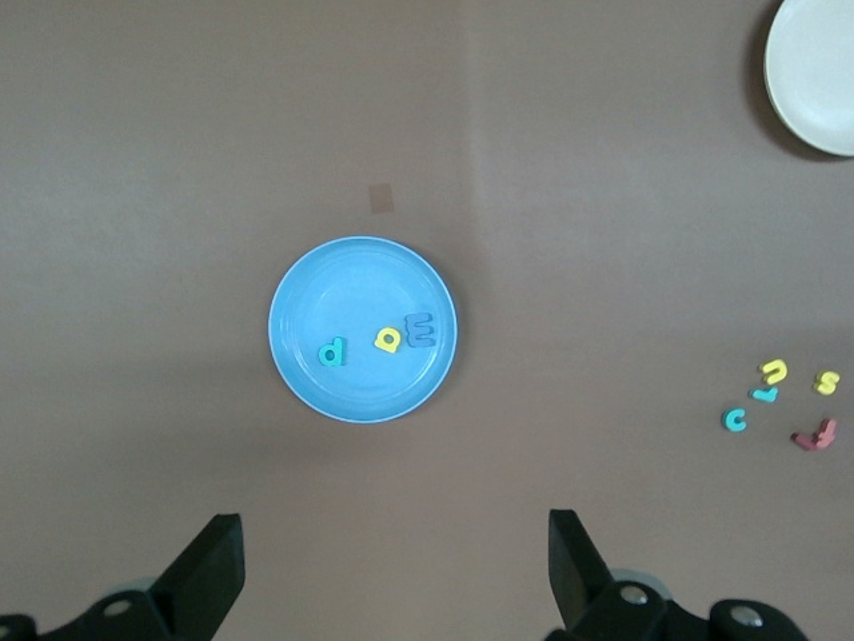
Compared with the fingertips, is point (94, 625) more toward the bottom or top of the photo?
bottom
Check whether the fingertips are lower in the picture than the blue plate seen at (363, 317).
yes
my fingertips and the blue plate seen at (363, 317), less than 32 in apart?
yes
